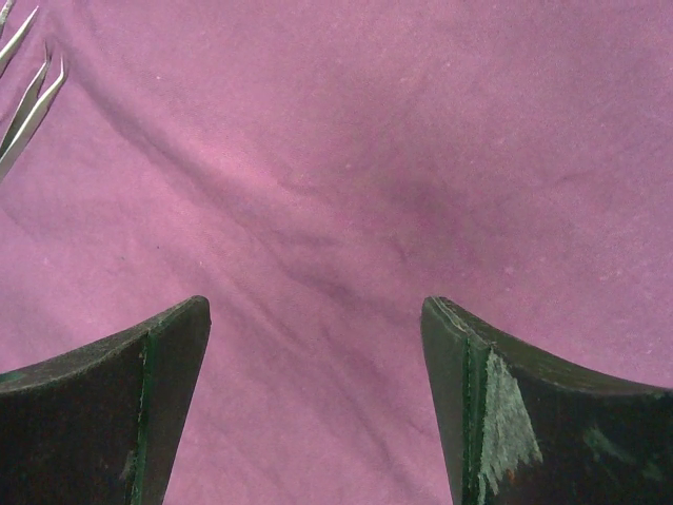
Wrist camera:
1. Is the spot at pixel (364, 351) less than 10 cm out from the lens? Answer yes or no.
no
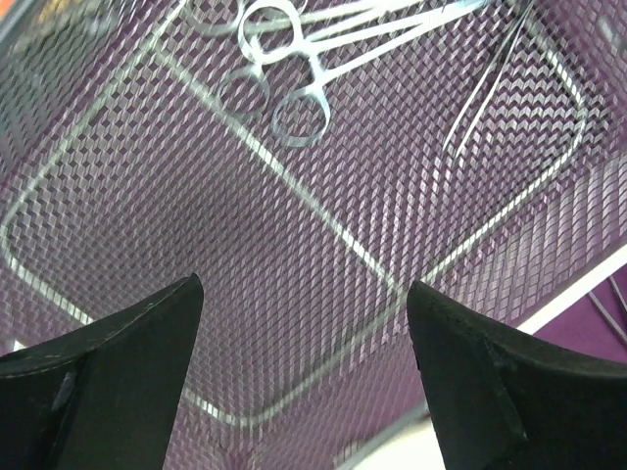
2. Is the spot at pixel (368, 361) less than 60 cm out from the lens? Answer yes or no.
yes
